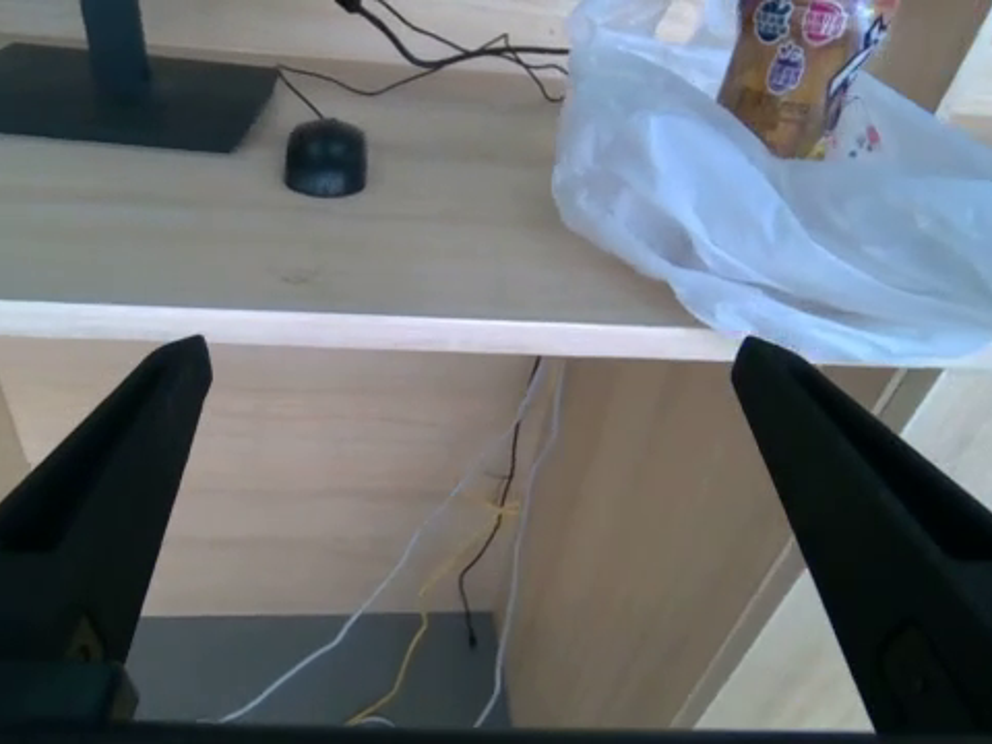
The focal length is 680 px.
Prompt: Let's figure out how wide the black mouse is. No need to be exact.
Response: about 5 centimeters

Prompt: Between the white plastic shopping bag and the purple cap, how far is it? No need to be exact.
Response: about 9 centimeters

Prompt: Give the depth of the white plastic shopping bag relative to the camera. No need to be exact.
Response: about 27 centimeters

